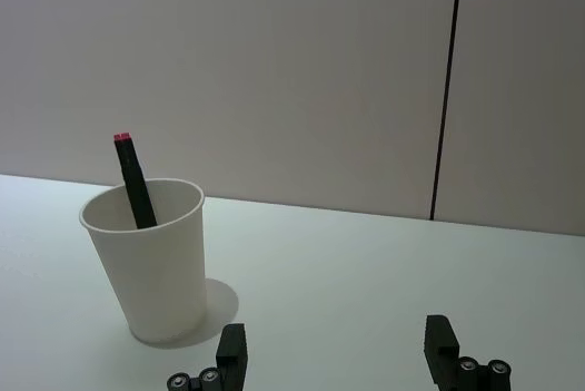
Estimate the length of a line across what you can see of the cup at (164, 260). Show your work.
True span ≈ 7.3 cm
Edges: (101, 262), (203, 260)
Apparent span = √((203 − 101)² + (262 − 260)²) = 102 px
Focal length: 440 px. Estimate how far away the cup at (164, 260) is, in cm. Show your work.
Distance from the camera = focal length × true span / apparent span = 440 × 7.3 / 102 = 31.5 cm
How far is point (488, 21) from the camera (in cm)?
41.1
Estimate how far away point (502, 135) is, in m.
0.46
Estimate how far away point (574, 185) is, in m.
0.46
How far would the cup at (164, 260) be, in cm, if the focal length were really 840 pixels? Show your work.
Distance from the camera = focal length × true span / apparent span = 840 × 7.3 / 102 = 60.1 cm
